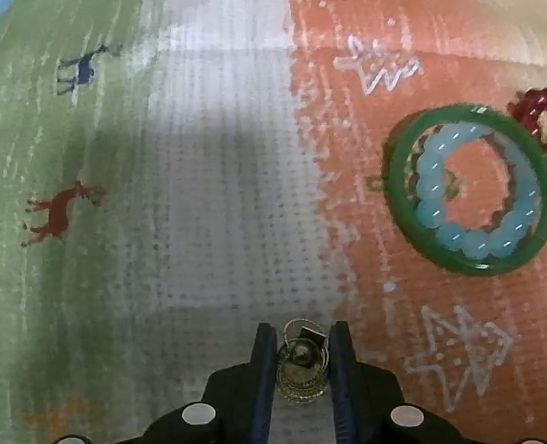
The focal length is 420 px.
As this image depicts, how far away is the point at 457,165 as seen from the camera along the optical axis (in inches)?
6.49

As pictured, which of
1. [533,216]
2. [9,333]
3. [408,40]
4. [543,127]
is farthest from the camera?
[408,40]

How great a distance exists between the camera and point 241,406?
0.08 meters

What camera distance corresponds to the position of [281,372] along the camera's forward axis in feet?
0.38

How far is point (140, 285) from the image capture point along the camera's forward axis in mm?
139

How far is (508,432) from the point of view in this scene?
0.12m

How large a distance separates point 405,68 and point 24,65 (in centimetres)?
20.1

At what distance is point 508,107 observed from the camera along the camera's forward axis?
18.2cm

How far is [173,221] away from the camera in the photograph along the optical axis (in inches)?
5.91

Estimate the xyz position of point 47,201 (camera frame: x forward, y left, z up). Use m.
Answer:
(0.153, 0.092, 0.009)

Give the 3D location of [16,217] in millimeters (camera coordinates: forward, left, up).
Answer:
(150, 106, 3)

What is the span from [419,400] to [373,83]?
13.7cm

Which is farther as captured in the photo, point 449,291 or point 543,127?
point 543,127

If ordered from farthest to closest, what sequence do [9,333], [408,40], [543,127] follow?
[408,40]
[543,127]
[9,333]

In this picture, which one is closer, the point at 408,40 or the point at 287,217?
the point at 287,217

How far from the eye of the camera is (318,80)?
183 mm

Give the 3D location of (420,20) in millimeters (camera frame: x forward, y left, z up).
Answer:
(207, -81, 115)

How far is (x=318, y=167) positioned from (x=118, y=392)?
0.11 m

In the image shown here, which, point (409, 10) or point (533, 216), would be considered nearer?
point (533, 216)

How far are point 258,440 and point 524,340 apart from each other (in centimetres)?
11.3

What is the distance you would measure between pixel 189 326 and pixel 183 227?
0.04 metres

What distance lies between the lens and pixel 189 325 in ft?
0.44

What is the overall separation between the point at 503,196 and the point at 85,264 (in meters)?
0.17
